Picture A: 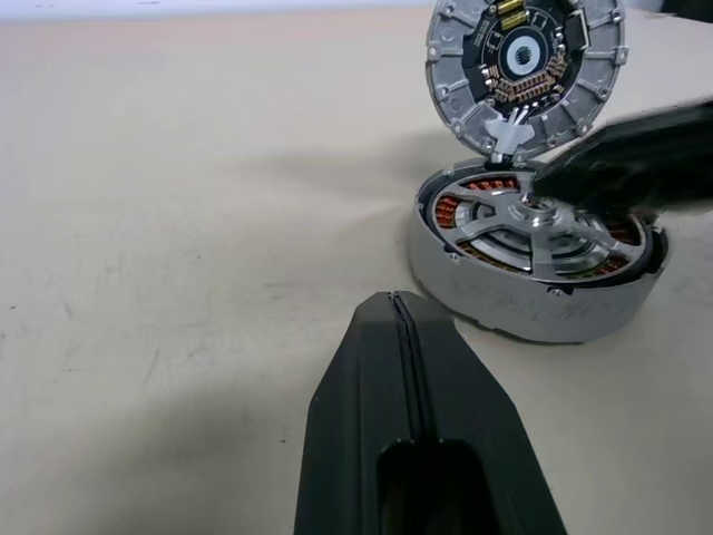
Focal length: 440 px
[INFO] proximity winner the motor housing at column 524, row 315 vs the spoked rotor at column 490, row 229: The motor housing.
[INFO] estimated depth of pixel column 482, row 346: 15 cm.
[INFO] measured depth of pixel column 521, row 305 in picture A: 14 cm.
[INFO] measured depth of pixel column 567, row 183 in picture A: 15 cm.
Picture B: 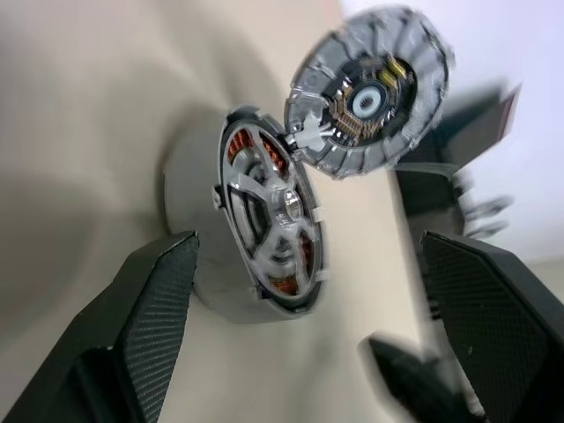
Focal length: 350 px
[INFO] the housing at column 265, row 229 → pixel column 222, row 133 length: 4 cm.
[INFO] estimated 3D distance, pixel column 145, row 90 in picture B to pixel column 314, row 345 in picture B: 17 cm.
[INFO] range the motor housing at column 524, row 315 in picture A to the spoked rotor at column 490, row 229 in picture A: 4 cm.
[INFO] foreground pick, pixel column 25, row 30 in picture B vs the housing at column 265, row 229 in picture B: Pixel column 25, row 30 in picture B.
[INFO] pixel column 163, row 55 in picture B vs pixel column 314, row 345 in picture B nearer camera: Pixel column 163, row 55 in picture B.
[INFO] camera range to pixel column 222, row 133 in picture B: 12 cm.
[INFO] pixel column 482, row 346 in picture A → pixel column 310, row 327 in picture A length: 6 cm.
